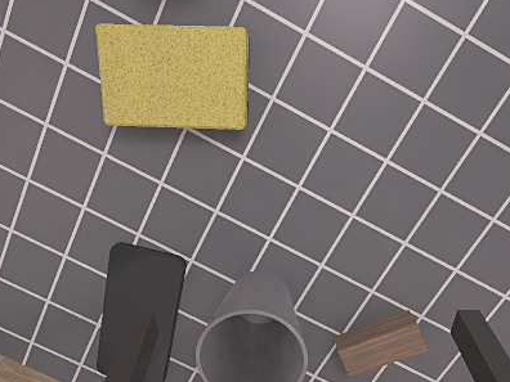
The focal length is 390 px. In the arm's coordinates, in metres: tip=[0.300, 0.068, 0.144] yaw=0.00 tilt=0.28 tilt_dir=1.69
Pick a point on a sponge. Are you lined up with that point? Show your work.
Sponge: at (174, 76)
Going straight down, the gripper lands at: (292, 189)
Error right in the picture ≈ -0.091 m
Error up in the picture ≈ 0.095 m
Picture right, in the arm's axes = (cos(yaw), sin(yaw)) = (cos(0.00), sin(0.00)) = (1.000, 0.000)
Picture up, in the arm's axes = (-sin(yaw), cos(yaw)) = (0.000, 1.000)
Move = error right · picture right + error up · picture up = -0.091 · (1.000, 0.000) + 0.095 · (0.000, 1.000) = (-0.091, 0.095) m
Target = tip + move = (0.300, 0.068) + (-0.091, 0.095) = (0.209, 0.163) m
Length of the move = √((-0.091)² + 0.095²) = 0.132 m
Lined up (within 0.02 m)? 0.132 ≥ 0.02, so no
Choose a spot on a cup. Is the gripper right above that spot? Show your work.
Cup: at (254, 344)
Going straight down, the gripper lands at: (292, 189)
Error right in the picture ≈ -0.036 m
Error up in the picture ≈ -0.139 m
Picture right, in the arm's axes = (cos(yaw), sin(yaw)) = (cos(0.00), sin(0.00)) = (1.000, 0.000)
Picture up, in the arm's axes = (-sin(yaw), cos(yaw)) = (0.000, 1.000)
Move = error right · picture right + error up · picture up = -0.036 · (1.000, 0.000) + (-0.139) · (0.000, 1.000) = (-0.036, -0.139) m
Target = tip + move = (0.300, 0.068) + (-0.036, -0.139) = (0.264, -0.071) m
Length of the move = √((-0.036)² + (-0.139)²) = 0.144 m
Lined up (within 0.02 m)? 0.144 ≥ 0.02, so no
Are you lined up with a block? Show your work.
Block: at (380, 344)
Going straight down, the gripper lands at: (292, 189)
Error right in the picture ≈ 0.081 m
Error up in the picture ≈ -0.142 m
Picture right, in the arm's axes = (cos(yaw), sin(yaw)) = (cos(0.00), sin(0.00)) = (1.000, 0.000)
Picture up, in the arm's axes = (-sin(yaw), cos(yaw)) = (0.000, 1.000)
Move = error right · picture right + error up · picture up = 0.081 · (1.000, 0.000) + (-0.142) · (0.000, 1.000) = (0.081, -0.142) m
Target = tip + move = (0.300, 0.068) + (0.081, -0.142) = (0.381, -0.074) m
Length of the move = √(0.081² + (-0.142)²) = 0.163 m
Lined up (within 0.02 m)? 0.163 ≥ 0.02, so no
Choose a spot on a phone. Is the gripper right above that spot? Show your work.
Phone: at (141, 291)
Going straight down, the gripper lands at: (292, 189)
Error right in the picture ≈ -0.148 m
Error up in the picture ≈ -0.098 m
Picture right, in the arm's axes = (cos(yaw), sin(yaw)) = (cos(0.00), sin(0.00)) = (1.000, 0.000)
Picture up, in the arm's axes = (-sin(yaw), cos(yaw)) = (0.000, 1.000)
Move = error right · picture right + error up · picture up = -0.148 · (1.000, 0.000) + (-0.098) · (0.000, 1.000) = (-0.148, -0.098) m
Target = tip + move = (0.300, 0.068) + (-0.148, -0.098) = (0.152, -0.030) m
Length of the move = √((-0.148)² + (-0.098)²) = 0.178 m
Lined up (within 0.02 m)? 0.178 ≥ 0.02, so no
